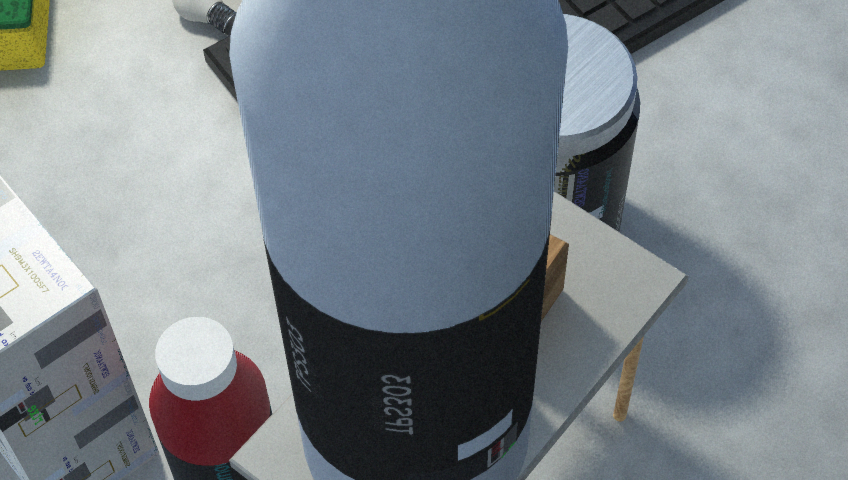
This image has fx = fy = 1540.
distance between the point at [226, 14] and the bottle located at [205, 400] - 0.30m
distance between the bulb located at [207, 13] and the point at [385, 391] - 0.42m
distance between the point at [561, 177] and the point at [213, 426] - 0.19m
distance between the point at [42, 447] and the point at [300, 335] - 0.21m
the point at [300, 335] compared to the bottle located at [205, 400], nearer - the point at [300, 335]
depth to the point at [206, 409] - 0.60m
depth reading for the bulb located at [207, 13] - 0.84m
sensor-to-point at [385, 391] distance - 0.47m
